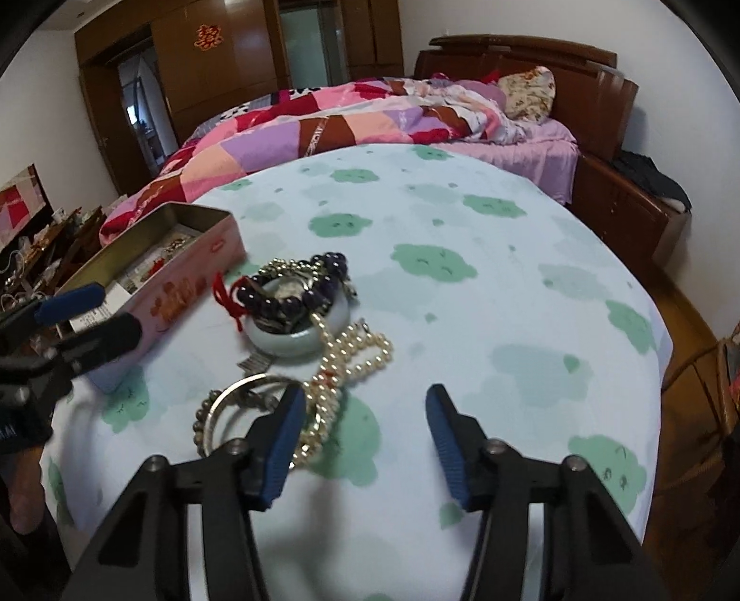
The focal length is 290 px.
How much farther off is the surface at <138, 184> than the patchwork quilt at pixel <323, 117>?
175.3 cm.
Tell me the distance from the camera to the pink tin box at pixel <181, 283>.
20.8 cm.
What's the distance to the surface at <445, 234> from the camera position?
25.7 cm.
